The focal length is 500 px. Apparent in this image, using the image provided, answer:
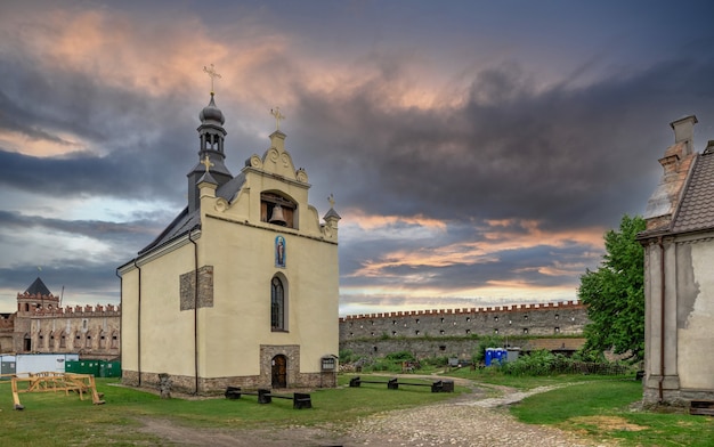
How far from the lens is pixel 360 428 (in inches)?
560

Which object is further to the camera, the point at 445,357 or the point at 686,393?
the point at 445,357

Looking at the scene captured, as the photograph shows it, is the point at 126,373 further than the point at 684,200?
Yes

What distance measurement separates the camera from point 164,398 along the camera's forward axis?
2267 cm

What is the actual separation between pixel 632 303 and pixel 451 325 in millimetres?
29743

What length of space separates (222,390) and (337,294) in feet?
27.8

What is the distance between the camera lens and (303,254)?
27641mm

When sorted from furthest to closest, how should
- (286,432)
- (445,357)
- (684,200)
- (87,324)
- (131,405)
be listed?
(87,324) → (445,357) → (131,405) → (684,200) → (286,432)

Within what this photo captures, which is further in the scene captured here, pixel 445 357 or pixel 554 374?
pixel 445 357

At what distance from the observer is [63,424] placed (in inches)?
599

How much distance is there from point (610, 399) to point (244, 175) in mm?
19402

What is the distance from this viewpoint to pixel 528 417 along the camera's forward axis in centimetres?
1501

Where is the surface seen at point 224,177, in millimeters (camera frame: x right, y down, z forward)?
(-8419, -2927, 31797)

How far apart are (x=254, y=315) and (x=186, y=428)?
10.0 meters

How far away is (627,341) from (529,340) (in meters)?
23.1

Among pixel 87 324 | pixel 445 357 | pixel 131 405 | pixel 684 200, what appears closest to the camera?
pixel 684 200

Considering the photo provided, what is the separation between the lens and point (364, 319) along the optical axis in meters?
59.4

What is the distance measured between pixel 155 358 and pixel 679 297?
24348 millimetres

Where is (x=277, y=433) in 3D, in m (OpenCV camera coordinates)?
(-2.15, 5.71, 13.61)

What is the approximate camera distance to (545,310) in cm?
4747

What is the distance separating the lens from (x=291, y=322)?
2648 centimetres

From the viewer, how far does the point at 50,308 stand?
68.8m

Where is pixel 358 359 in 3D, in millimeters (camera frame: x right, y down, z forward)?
(189, 15091, 55562)
